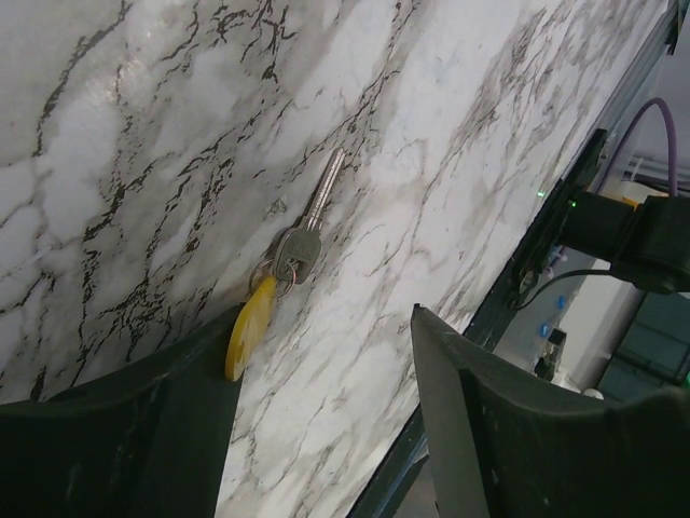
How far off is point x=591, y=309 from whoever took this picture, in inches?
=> Roughly 88.2 in from the viewpoint.
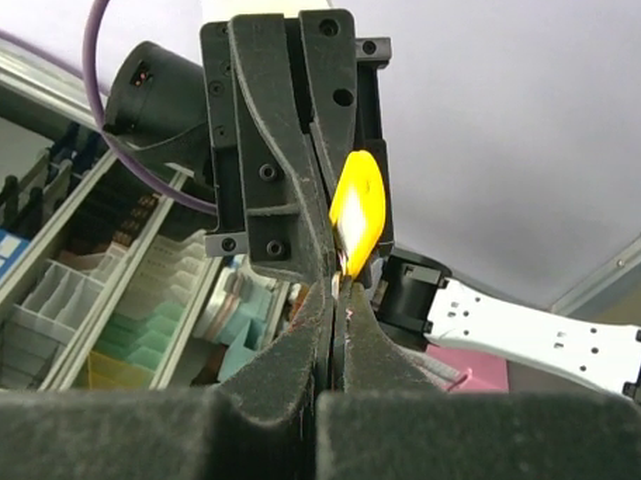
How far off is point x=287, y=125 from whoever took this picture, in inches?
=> Roughly 7.6 in from the viewpoint.
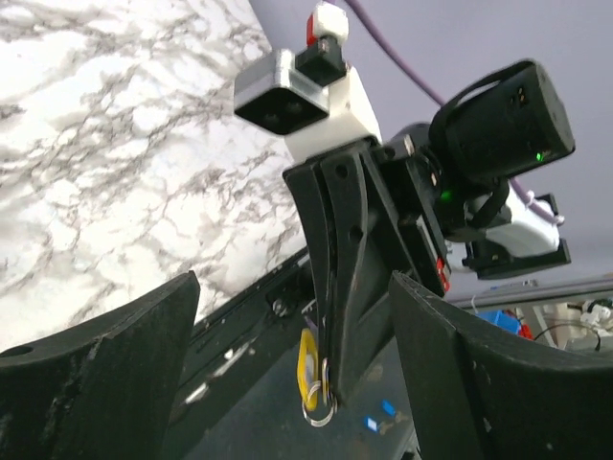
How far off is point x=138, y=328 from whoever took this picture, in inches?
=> Roughly 3.9 in from the viewpoint.
